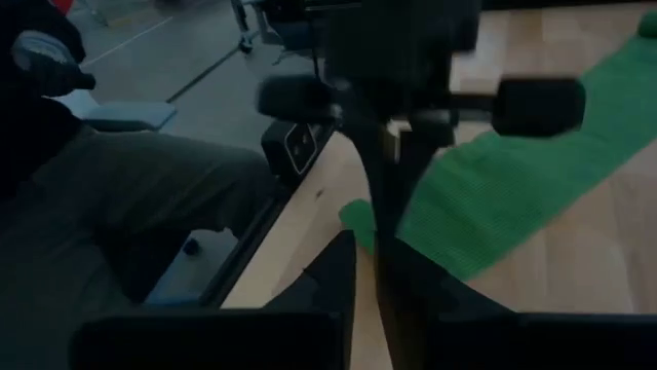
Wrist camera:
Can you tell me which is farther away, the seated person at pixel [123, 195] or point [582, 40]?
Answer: My answer is the seated person at pixel [123, 195].
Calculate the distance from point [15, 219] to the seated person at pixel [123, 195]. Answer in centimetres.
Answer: My estimate is 16.8 centimetres.
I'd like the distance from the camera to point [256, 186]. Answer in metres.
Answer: Estimated at 0.673 metres.
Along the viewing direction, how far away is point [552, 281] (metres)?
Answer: Around 0.210 metres.
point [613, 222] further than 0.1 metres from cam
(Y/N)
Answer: Y
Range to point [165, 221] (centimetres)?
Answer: Close to 68.3 centimetres.
